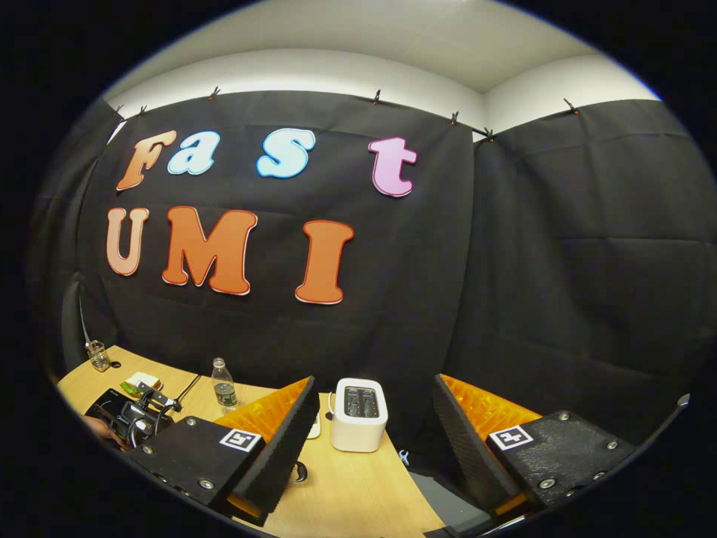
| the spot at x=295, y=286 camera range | 28.6 inches |
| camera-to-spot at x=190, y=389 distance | 21.7 inches |
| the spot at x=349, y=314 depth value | 30.3 inches |
